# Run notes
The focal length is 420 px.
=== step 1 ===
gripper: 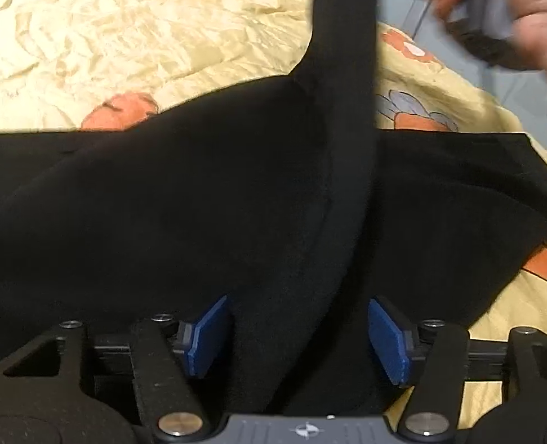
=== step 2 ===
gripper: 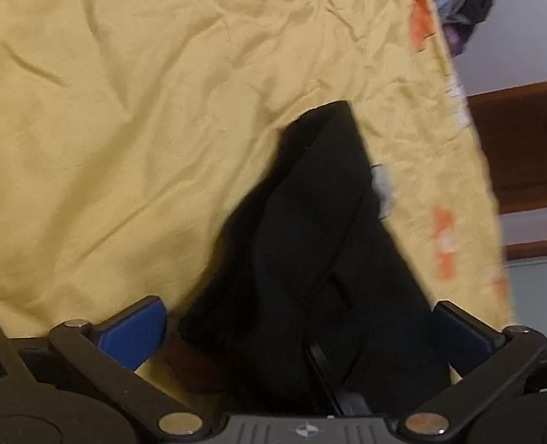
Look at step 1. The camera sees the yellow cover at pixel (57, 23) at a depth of thirty-one centimetres.
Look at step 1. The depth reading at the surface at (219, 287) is sixteen centimetres.
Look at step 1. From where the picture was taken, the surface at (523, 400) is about six centimetres away.
